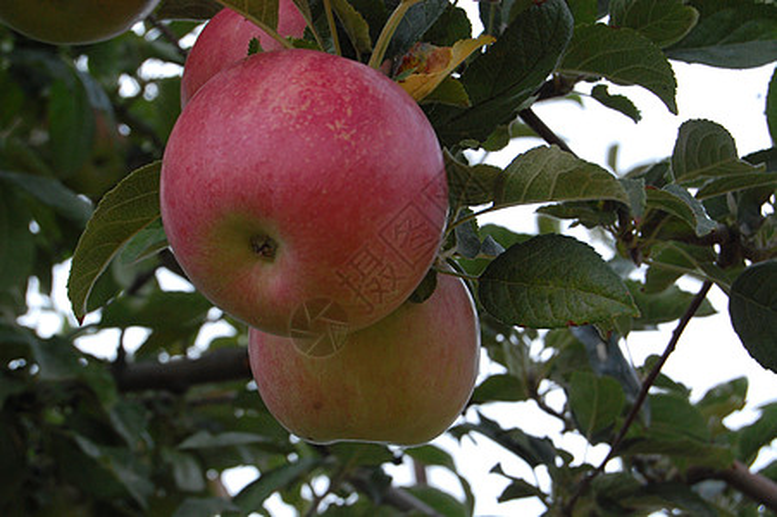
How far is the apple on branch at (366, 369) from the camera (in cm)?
52.6
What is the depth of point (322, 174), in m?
0.46
